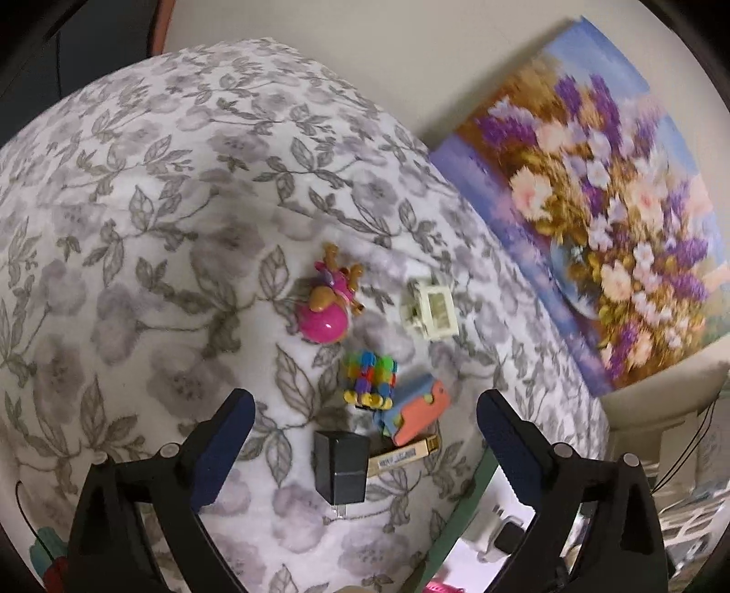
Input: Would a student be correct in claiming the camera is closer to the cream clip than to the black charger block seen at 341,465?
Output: no
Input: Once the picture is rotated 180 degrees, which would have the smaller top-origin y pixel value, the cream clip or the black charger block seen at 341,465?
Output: the black charger block
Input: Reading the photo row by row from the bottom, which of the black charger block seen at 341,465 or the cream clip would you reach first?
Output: the black charger block
